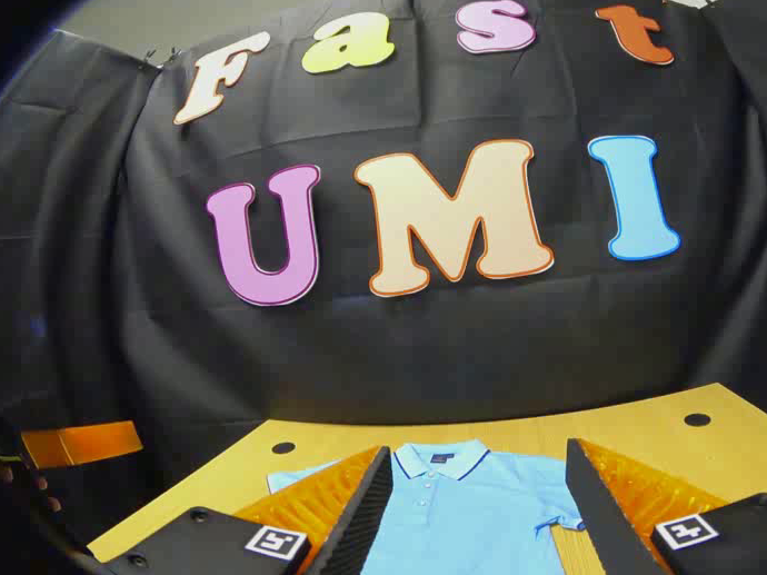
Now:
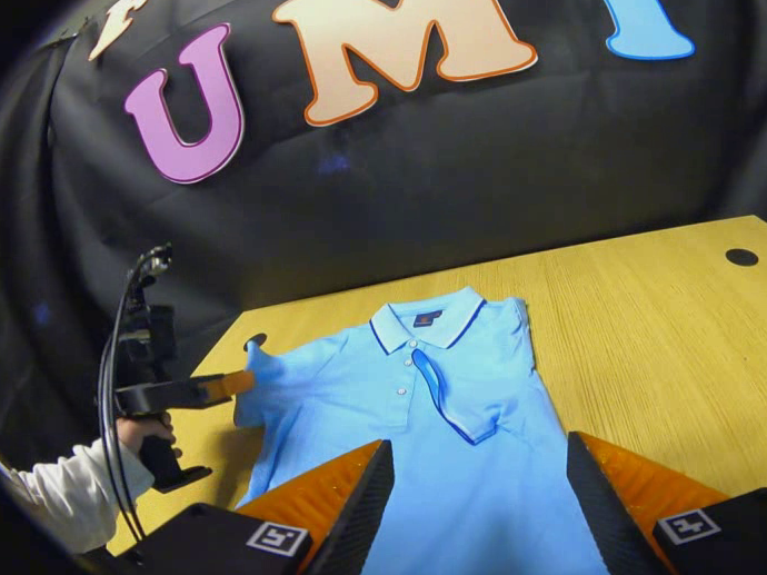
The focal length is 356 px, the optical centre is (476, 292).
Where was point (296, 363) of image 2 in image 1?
hidden
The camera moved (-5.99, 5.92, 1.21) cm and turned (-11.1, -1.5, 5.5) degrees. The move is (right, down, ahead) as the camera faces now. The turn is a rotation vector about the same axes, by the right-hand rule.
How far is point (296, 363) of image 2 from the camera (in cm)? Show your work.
Match in image 1: hidden, so can't triangulate
Depth by eye: about 44.9 cm
